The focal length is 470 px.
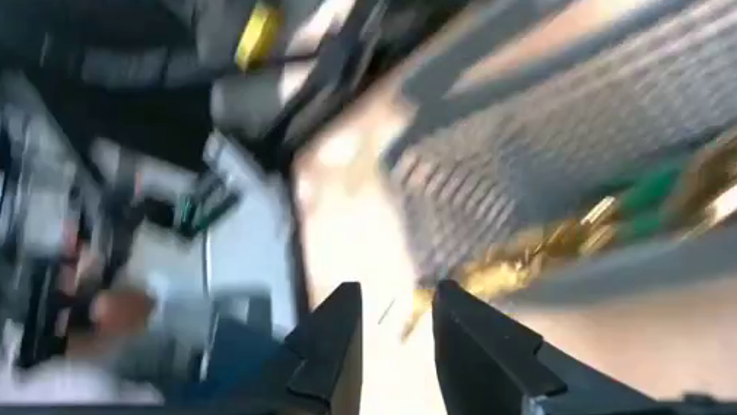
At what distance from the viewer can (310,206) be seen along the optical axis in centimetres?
58.1

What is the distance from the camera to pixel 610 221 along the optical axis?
244mm

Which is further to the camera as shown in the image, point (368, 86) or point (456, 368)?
point (368, 86)

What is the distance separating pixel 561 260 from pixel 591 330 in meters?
0.123

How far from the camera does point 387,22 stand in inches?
9.90

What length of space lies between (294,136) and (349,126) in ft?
0.295

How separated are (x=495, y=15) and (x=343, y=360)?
213 millimetres

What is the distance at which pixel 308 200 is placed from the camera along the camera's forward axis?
1.922 feet

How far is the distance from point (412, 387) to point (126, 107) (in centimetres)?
40.1

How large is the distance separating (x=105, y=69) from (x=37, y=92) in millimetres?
65

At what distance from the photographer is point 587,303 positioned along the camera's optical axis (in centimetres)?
32.8

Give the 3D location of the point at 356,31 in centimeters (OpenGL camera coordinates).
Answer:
(-0.6, 9.0, -24.5)

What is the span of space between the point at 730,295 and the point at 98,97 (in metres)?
0.544

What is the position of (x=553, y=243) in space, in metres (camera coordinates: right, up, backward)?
(0.091, -0.018, -0.235)

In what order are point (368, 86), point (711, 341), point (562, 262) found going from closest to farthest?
1. point (562, 262)
2. point (711, 341)
3. point (368, 86)

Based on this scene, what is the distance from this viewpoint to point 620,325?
313mm

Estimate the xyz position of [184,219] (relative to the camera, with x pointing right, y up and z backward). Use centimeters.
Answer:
(-29.2, -2.0, -74.1)

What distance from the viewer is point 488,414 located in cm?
7.5

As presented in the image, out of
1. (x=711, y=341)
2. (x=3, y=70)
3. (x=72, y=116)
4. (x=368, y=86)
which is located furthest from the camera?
(x=368, y=86)

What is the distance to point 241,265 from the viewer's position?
26.23 inches

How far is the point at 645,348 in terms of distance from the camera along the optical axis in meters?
0.300

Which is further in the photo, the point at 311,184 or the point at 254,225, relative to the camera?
the point at 254,225

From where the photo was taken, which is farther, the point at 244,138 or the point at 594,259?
the point at 244,138
